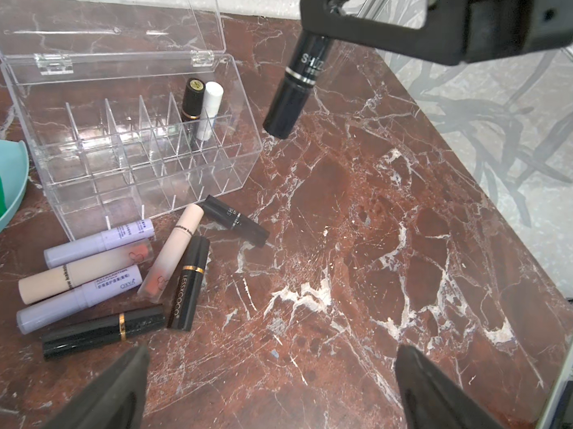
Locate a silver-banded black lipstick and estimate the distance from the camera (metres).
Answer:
[292,88], 0.167 metres

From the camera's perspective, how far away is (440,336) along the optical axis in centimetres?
36.2

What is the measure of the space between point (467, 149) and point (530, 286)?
0.289 m

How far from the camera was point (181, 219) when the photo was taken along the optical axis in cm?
26.3

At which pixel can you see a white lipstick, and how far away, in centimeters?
(210, 109), 28.8 centimeters

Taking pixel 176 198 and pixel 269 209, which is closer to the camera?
pixel 176 198

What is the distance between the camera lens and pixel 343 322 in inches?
12.21

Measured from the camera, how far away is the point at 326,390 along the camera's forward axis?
27.1cm

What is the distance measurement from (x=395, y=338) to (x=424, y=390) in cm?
28.0

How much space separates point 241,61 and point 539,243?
26.40 inches

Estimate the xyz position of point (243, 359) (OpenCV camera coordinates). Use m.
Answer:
(-0.040, 0.122, 0.250)

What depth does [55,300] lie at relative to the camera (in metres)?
0.194

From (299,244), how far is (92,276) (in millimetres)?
206

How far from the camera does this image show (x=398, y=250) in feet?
1.299

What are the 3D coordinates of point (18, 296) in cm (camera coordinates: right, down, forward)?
(-20.3, 5.8, 19.7)

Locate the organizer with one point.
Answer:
[151,160]

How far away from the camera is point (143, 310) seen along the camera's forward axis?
21.6 centimetres

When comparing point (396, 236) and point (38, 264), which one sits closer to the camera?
point (38, 264)

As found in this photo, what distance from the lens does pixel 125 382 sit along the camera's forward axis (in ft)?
0.260

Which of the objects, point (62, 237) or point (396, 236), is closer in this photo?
point (62, 237)

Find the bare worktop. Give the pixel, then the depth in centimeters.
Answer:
(368,238), 38.2 centimeters
